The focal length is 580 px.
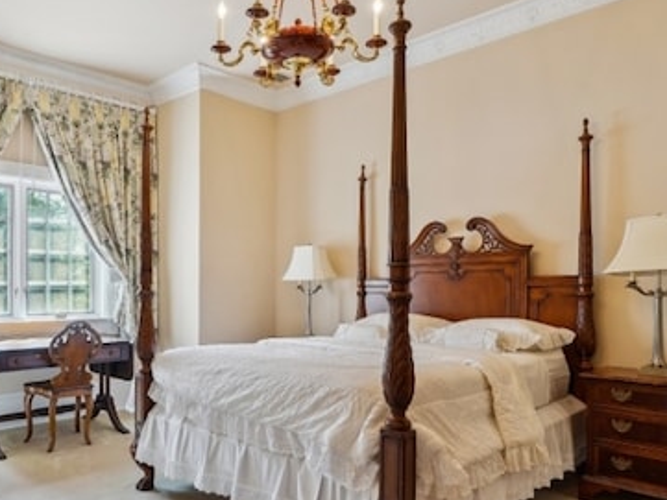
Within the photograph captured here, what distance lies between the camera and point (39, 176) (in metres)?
4.59

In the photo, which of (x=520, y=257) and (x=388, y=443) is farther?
(x=520, y=257)

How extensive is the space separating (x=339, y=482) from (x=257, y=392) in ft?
1.86

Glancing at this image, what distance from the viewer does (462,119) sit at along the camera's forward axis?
448cm

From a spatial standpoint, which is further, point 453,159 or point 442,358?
point 453,159

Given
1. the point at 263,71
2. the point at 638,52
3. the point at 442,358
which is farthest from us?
the point at 638,52

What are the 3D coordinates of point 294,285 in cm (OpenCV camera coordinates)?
(-38, 34, 548)

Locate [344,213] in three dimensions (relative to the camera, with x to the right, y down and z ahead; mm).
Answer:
(71, -315, 5161)

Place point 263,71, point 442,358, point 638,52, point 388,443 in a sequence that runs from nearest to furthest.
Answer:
1. point 388,443
2. point 263,71
3. point 442,358
4. point 638,52

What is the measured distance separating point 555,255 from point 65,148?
3783 millimetres

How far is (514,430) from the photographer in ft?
8.95

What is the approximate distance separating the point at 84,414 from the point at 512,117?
3.76 meters

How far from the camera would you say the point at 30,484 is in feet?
10.1

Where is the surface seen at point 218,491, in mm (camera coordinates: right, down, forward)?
(-559, 1181, 2717)

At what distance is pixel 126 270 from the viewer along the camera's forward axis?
496 cm

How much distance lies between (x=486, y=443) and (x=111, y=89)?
170 inches

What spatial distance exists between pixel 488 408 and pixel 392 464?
0.80 metres

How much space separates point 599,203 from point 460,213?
35.2 inches

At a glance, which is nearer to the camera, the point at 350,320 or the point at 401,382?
the point at 401,382

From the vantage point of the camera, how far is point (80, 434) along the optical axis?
4167 millimetres

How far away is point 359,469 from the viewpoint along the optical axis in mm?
2157

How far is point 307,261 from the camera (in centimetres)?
498

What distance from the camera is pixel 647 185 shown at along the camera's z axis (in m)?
3.75
